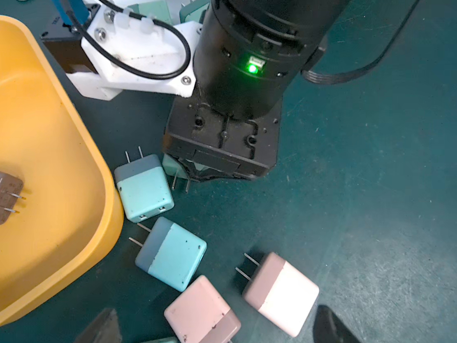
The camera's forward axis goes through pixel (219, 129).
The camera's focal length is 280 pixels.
how far away is the light blue plug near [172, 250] from the gripper's fingertips in x, y and z? use millimetres and camera axes x right, y down, z forward, measuring from the fingertips. [-33, 22, 118]
